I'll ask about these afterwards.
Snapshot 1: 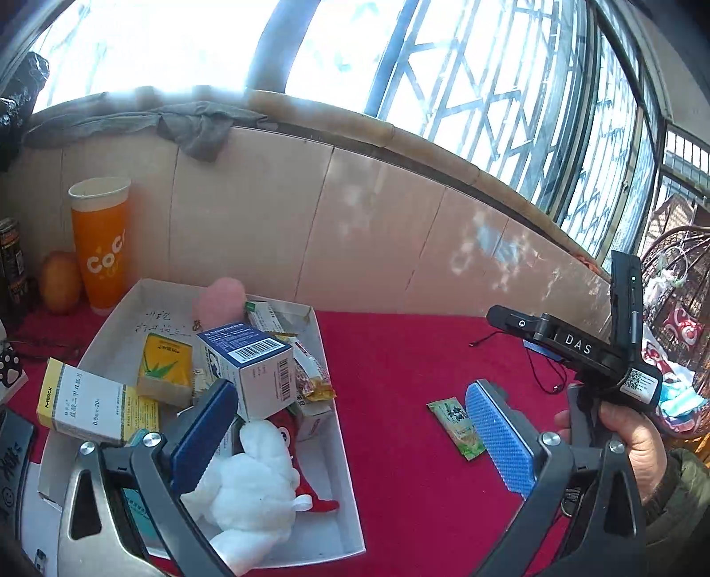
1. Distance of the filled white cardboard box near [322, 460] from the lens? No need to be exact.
23 cm.
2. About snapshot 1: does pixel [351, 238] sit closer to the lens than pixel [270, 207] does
No.
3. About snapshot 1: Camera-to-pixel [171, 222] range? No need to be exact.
29 cm.
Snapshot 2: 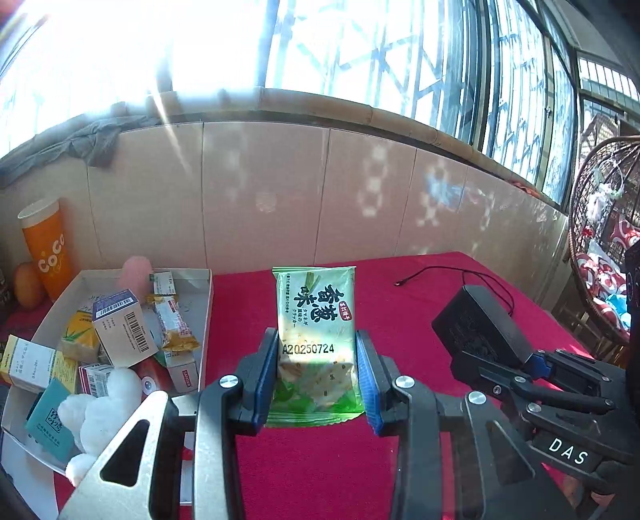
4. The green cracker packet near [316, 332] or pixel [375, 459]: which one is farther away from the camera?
Pixel [375, 459].
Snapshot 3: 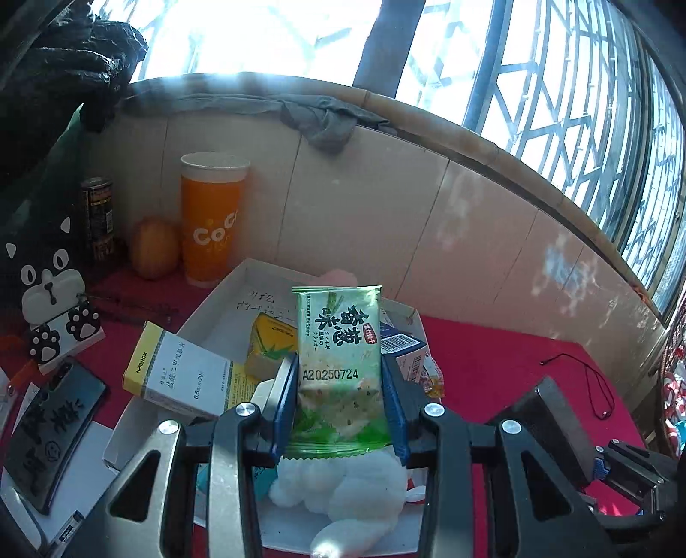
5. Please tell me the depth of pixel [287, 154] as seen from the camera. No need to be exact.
30 cm.
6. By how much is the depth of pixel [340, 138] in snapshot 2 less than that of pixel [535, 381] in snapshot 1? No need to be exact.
7 cm.
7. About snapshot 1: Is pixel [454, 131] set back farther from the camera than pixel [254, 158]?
Yes.
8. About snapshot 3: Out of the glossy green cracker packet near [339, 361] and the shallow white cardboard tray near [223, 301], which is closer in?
The glossy green cracker packet.
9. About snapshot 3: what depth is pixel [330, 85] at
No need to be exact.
27 cm.
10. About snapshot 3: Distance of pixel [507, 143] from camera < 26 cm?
No.
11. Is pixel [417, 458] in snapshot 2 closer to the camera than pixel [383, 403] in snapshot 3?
Yes.
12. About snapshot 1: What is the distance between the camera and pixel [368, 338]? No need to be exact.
42 cm.
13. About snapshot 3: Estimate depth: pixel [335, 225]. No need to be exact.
35 cm.
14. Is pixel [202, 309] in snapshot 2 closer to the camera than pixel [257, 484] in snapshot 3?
No.
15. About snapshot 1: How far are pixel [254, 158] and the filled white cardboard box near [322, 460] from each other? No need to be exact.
34 cm.
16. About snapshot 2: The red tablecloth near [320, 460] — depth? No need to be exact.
17 cm.
